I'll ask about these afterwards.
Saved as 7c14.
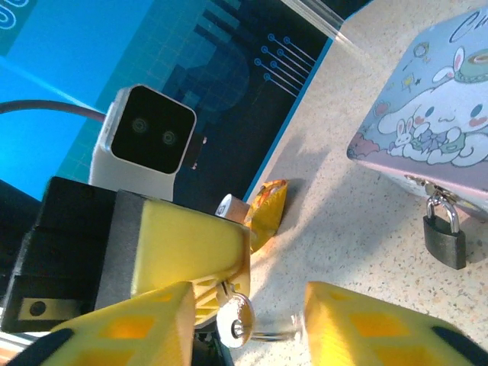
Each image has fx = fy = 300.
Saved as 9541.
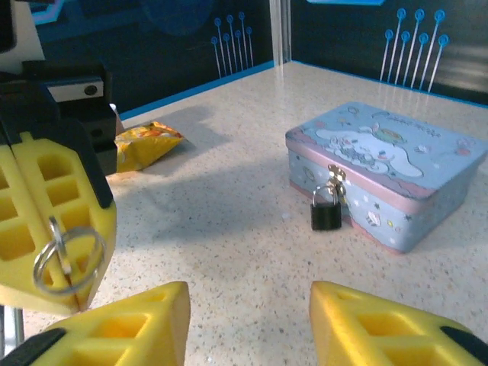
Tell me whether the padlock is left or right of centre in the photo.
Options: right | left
right
